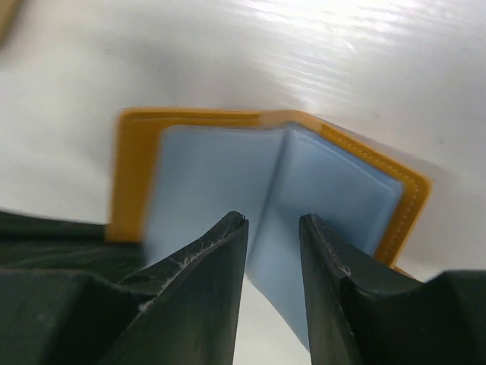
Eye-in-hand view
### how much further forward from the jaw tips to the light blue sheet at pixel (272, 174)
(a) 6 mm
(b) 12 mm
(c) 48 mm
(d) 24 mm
d

